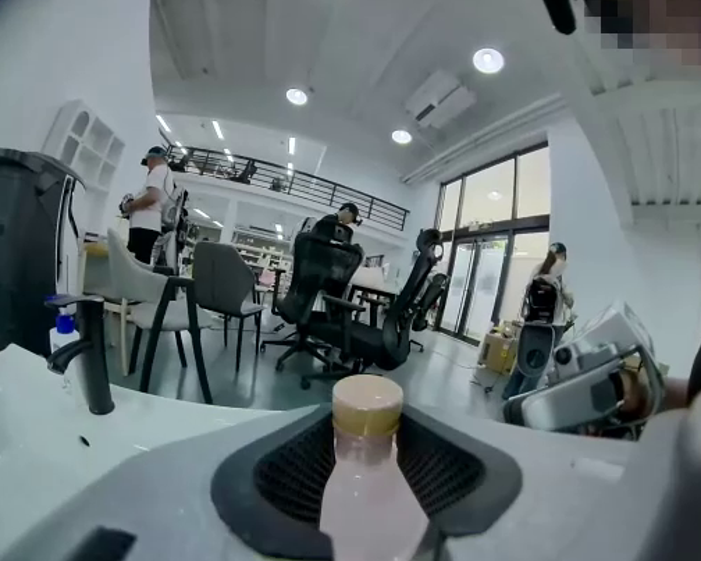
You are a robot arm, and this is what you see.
Estimate the distance from the camera to pixel (512,352). Give it in cm. A rough figure will do. Write numbers in words.
two hundred thirty-six centimetres
Estimate the distance from the camera to pixel (504,167). Give it in cm. A rough figure will do. Write numbers in words.
four hundred four centimetres
Estimate the distance from the camera to pixel (363,153). Give it in cm. A rough figure will do. Write numbers in words.
six hundred forty-eight centimetres
Estimate the distance from the camera to pixel (178,359). Give it in cm. A rough figure will do. Write numbers in words.
one hundred twenty centimetres
Estimate the distance from the camera to pixel (345,160). Give it in cm. A rough figure will do. Write numbers in words.
six hundred fifty-one centimetres
